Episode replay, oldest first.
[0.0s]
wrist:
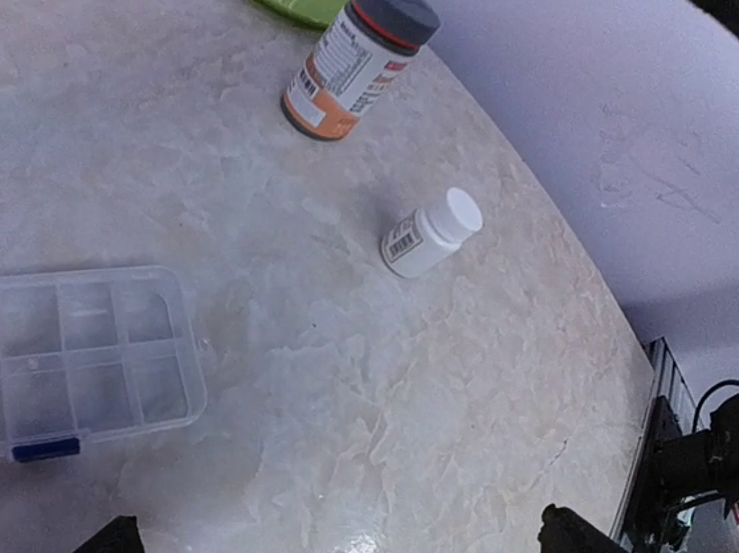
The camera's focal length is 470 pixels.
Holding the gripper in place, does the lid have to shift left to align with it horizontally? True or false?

True.

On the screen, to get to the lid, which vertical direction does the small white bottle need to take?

Up.

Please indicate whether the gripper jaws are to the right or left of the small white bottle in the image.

Left.

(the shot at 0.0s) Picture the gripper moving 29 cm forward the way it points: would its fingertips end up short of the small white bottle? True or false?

False.

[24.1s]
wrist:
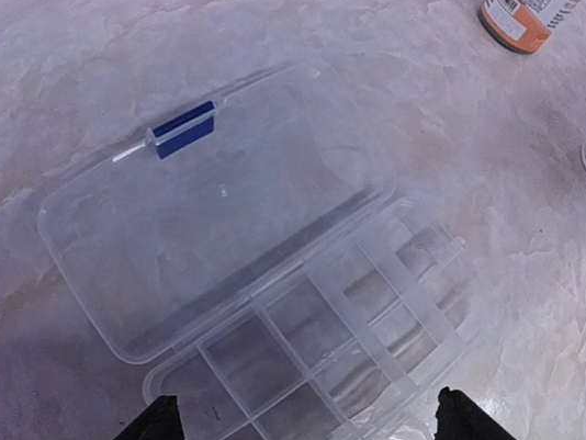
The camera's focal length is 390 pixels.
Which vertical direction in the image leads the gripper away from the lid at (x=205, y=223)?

Down.

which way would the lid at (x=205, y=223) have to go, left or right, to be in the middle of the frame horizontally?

Right.

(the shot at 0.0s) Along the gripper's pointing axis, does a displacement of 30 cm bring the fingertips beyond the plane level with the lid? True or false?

True.

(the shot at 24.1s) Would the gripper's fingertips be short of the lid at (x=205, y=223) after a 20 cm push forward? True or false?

False.

